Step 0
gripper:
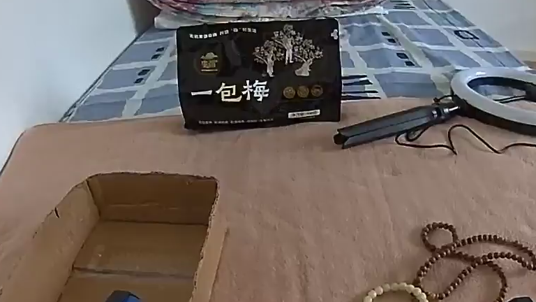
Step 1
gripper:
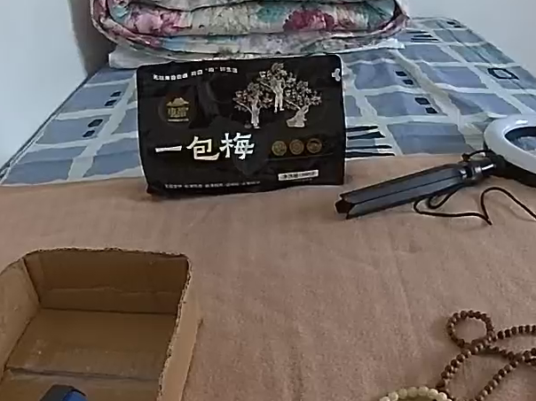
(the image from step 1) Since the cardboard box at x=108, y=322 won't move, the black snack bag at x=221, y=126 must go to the left in the image to meet it.
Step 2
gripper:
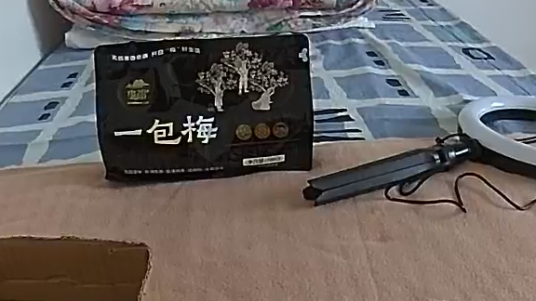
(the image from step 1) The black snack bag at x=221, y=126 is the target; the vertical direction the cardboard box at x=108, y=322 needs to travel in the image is up.
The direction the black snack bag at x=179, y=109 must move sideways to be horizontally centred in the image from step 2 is right.
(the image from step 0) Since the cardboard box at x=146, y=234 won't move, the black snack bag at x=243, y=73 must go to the left in the image to meet it.
